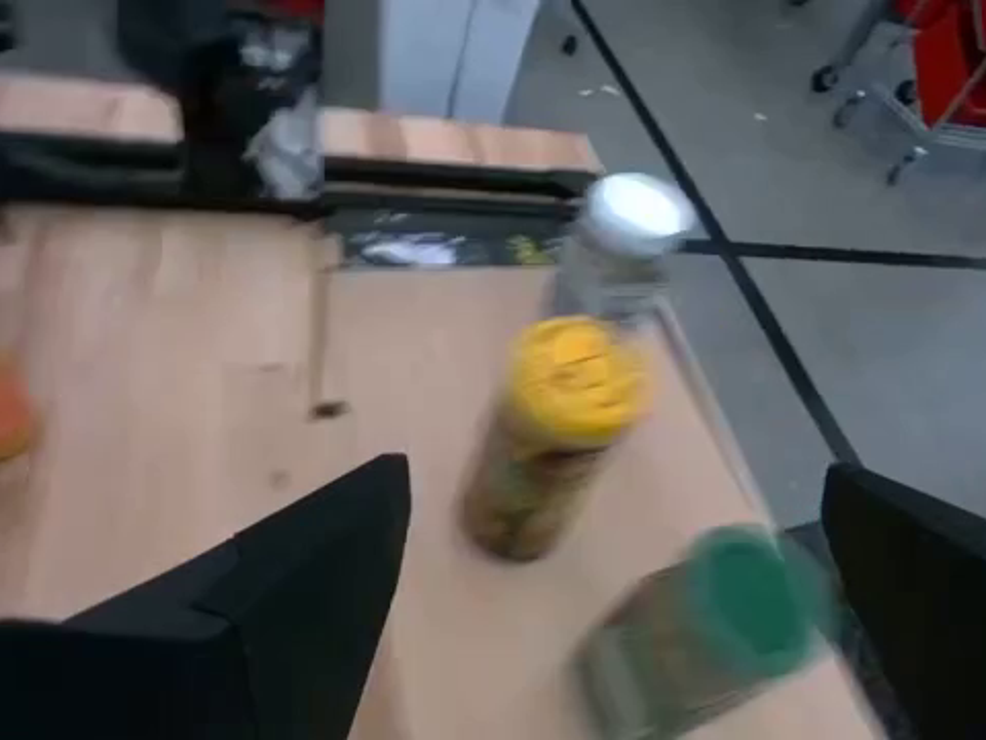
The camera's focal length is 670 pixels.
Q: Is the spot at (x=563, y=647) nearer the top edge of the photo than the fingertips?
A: No.
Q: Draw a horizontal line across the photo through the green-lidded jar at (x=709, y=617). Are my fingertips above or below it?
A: In the photo, the fingertips are above the green-lidded jar at (x=709, y=617).
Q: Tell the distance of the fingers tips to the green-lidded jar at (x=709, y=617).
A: From the end effector fingertips to the green-lidded jar at (x=709, y=617) it is 9.5cm.
